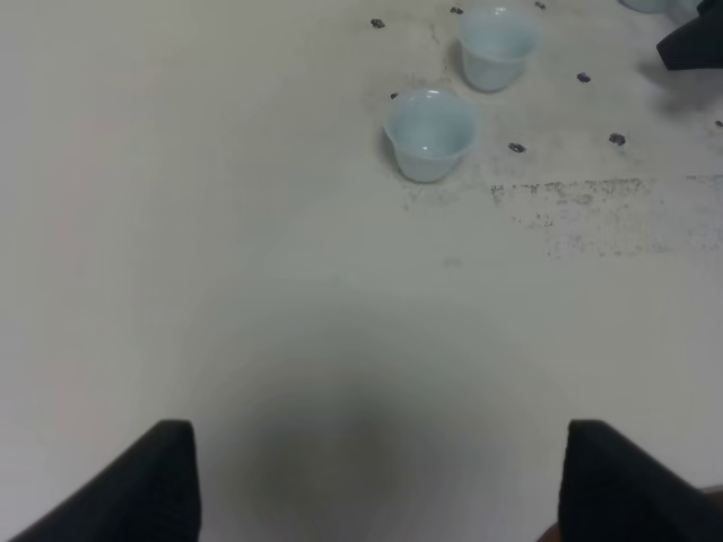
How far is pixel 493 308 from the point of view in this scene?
0.380m

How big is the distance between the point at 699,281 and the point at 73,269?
35.2cm

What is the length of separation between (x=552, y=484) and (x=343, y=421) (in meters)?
0.105

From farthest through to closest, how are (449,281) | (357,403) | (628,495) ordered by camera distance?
(449,281) > (357,403) > (628,495)

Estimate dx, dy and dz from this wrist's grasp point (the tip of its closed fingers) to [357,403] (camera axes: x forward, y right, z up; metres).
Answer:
(0.222, -0.008, -0.035)

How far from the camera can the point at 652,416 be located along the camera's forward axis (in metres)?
0.352

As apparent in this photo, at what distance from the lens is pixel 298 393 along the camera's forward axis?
346mm

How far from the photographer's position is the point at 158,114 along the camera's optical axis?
44.7cm

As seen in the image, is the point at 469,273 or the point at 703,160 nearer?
the point at 469,273

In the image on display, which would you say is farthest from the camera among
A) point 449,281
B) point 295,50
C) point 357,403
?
point 295,50

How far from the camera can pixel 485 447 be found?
0.337m

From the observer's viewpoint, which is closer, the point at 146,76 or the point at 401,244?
the point at 401,244

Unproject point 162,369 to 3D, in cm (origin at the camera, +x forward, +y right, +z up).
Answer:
(34.9, -10.4, -4.8)

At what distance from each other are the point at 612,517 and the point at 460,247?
0.998ft

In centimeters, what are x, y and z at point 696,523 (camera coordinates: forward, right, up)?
(8.6, 4.1, -3.1)

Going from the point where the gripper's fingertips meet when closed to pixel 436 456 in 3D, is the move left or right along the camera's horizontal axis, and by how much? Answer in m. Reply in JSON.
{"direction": "right", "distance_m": 0.030}

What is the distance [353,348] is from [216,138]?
17.2 cm

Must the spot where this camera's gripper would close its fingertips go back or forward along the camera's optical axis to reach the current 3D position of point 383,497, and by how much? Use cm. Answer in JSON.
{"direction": "forward", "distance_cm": 19.8}

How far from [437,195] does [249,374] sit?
160mm

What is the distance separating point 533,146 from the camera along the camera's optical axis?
44.9 cm

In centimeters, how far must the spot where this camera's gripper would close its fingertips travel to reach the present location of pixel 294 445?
21.8

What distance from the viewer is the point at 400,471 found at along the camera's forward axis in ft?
1.078

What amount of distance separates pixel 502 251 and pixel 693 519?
32.0 cm

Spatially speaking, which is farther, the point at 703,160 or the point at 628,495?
the point at 703,160

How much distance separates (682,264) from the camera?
1.322 ft

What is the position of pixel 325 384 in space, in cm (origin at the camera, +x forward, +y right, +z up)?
(35.0, -2.1, -5.6)

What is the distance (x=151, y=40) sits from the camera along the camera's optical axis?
48.5 cm
